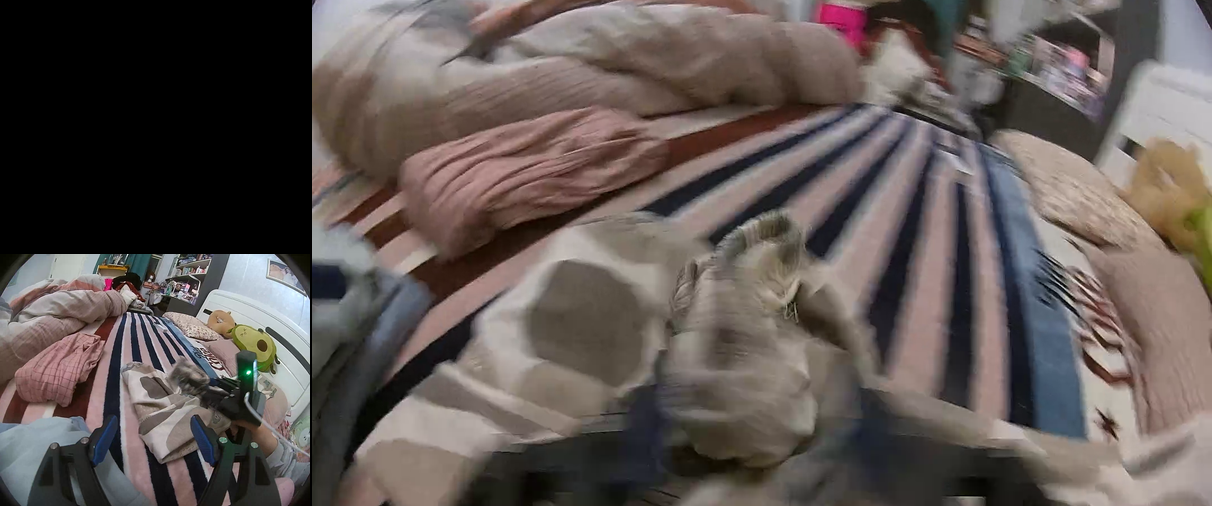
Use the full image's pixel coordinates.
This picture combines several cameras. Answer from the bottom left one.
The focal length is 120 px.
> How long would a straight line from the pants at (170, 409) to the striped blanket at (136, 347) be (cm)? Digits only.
33.6
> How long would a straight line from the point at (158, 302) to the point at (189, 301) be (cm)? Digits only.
45.8
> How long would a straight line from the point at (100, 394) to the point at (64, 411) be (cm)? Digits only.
8.9
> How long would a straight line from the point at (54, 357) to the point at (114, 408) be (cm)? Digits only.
17.1
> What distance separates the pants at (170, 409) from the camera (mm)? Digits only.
196
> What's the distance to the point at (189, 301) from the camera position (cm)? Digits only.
116.7
